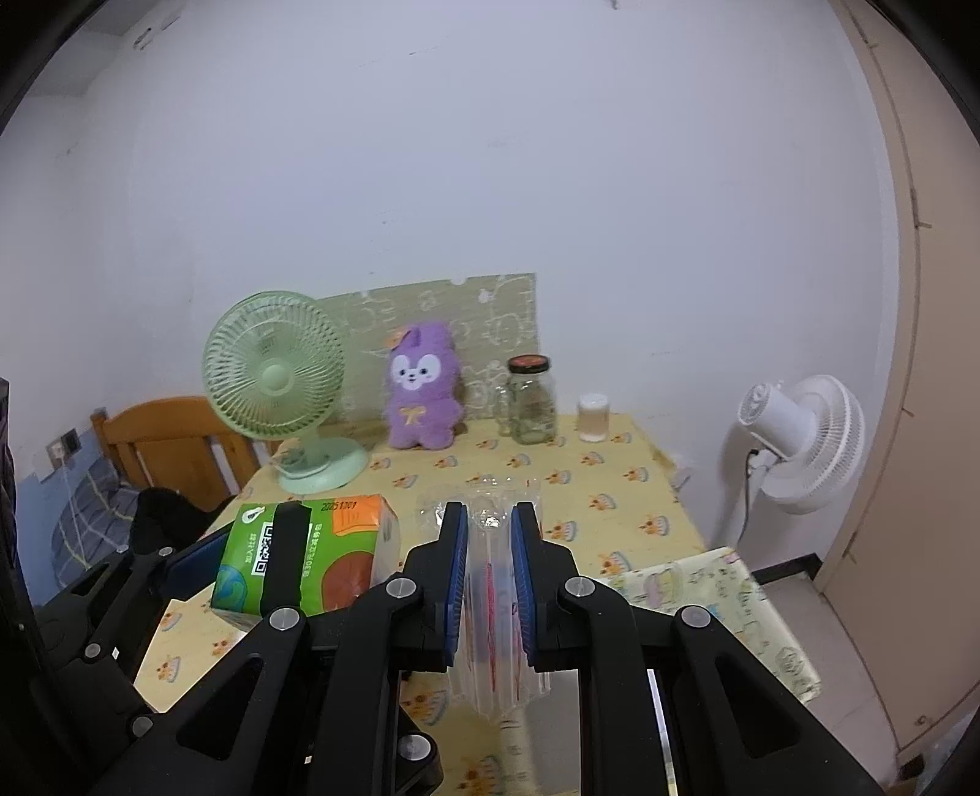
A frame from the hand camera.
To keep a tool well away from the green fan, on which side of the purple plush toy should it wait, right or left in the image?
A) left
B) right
B
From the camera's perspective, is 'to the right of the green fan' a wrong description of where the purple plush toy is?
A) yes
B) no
B
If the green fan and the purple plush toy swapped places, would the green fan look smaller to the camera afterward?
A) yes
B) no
A
